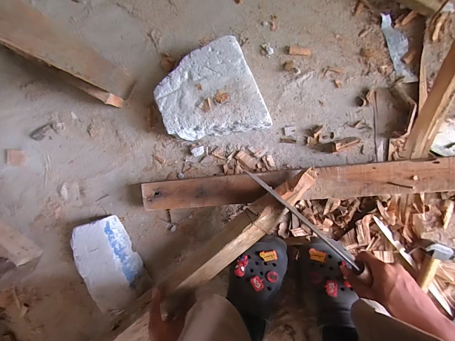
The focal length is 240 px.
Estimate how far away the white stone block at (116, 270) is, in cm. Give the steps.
Edge pixels: (79, 225), (122, 309)
Physical size ≈ 21.5 cm
Size in the image = sqrt((122 - 79)^2 + (309 - 225)^2) = 94 px
Distance = focal length * physical size / size in the image = 240 * 21.5 / 94 = 54.9 cm
